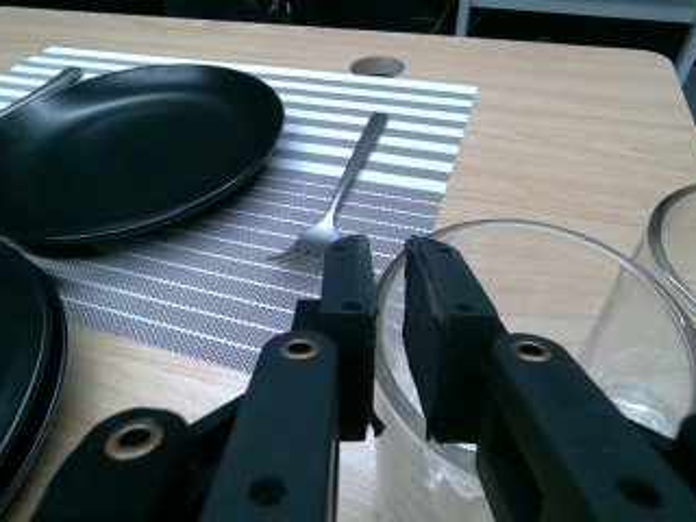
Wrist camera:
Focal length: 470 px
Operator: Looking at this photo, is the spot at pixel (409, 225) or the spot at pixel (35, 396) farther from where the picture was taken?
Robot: the spot at pixel (409, 225)
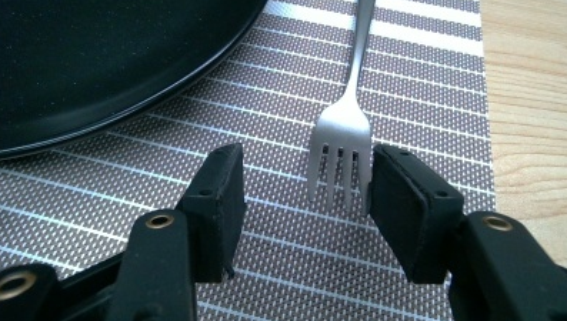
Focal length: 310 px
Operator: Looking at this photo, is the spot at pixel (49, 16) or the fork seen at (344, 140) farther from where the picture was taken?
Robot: the spot at pixel (49, 16)
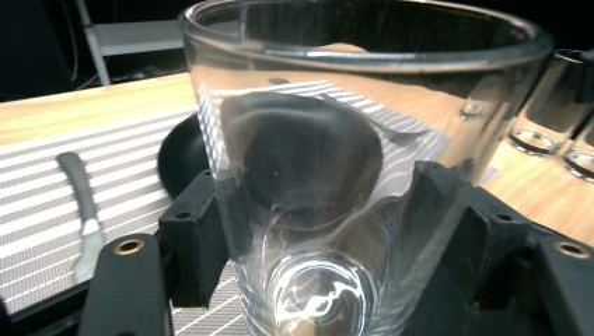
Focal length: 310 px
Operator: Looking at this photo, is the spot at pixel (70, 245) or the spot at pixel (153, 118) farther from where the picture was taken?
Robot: the spot at pixel (153, 118)
